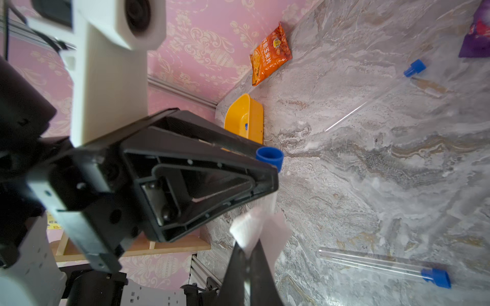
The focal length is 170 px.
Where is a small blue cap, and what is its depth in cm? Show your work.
Location: (268, 154)
Endpoints: (258, 148), (282, 163)
Span in the image = sqrt((282 - 258)^2 + (163 - 148)^2) = 28 px
Real span ≈ 1.7 cm
Depth = focal length * real span / span in the image = 170 * 1.7 / 28 = 10.3 cm
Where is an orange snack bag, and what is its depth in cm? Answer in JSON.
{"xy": [271, 54], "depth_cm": 51.2}
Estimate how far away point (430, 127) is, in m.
0.22
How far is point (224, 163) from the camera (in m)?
0.09
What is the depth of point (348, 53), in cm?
34.1
